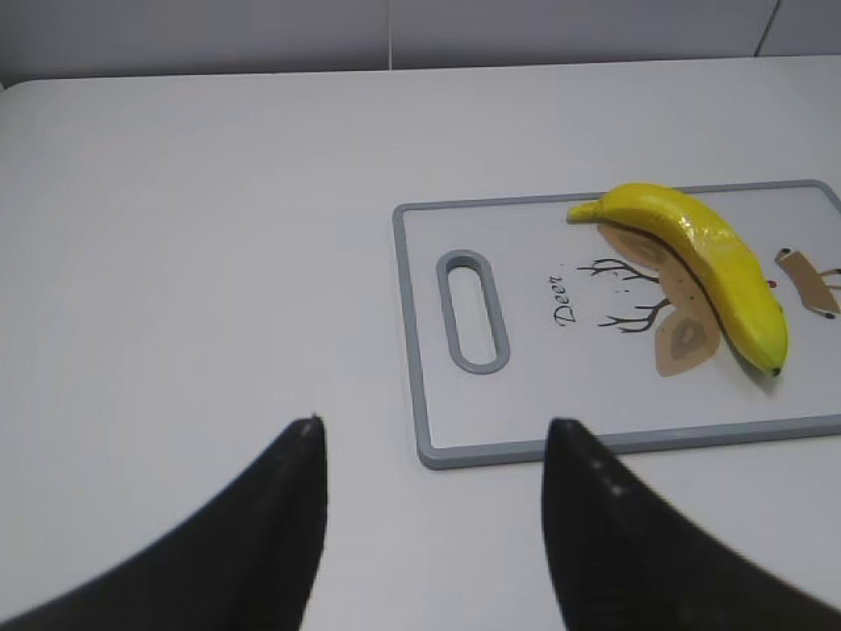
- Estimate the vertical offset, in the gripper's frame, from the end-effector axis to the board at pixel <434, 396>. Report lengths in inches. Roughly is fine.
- down: 5 in
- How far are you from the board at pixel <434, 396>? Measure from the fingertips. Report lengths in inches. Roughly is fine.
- ~11 in
